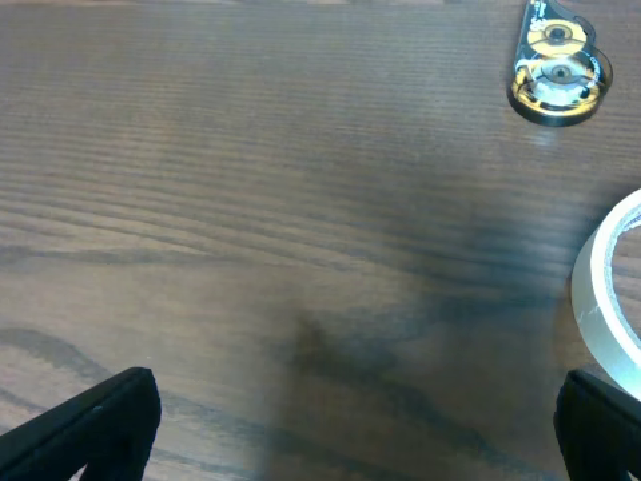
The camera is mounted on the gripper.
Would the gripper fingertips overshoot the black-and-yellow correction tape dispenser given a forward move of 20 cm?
yes
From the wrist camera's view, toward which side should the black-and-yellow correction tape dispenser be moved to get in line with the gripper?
left
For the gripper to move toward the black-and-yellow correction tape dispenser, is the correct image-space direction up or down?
up
